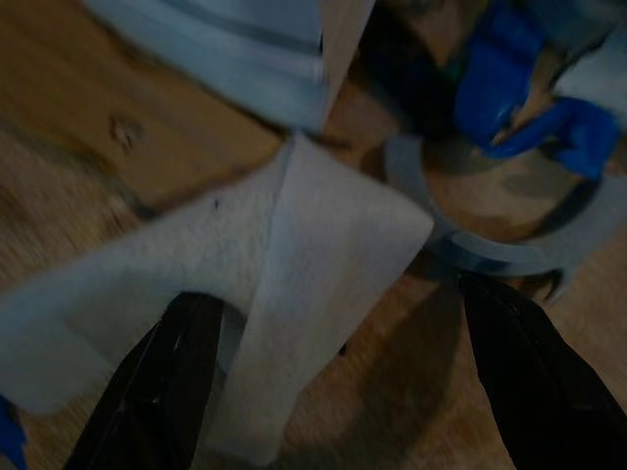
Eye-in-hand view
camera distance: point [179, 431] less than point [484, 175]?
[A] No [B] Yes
[B]
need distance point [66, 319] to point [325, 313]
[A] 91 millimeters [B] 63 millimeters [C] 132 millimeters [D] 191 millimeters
[B]
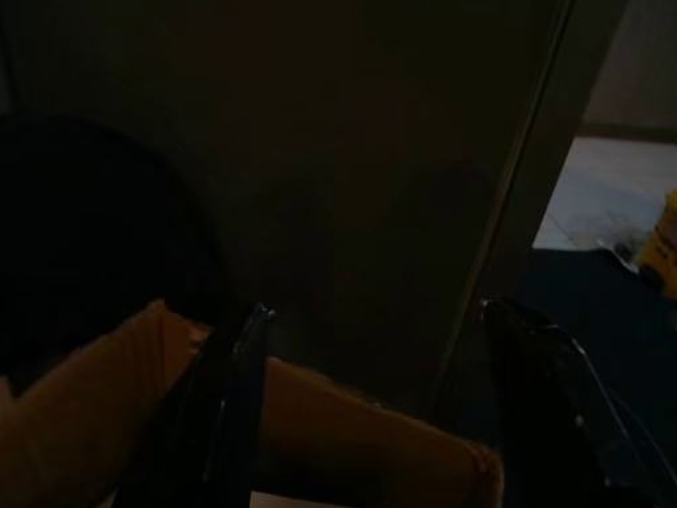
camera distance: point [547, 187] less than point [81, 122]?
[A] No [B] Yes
[A]
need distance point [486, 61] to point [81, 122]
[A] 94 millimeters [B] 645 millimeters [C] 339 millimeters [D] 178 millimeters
[C]
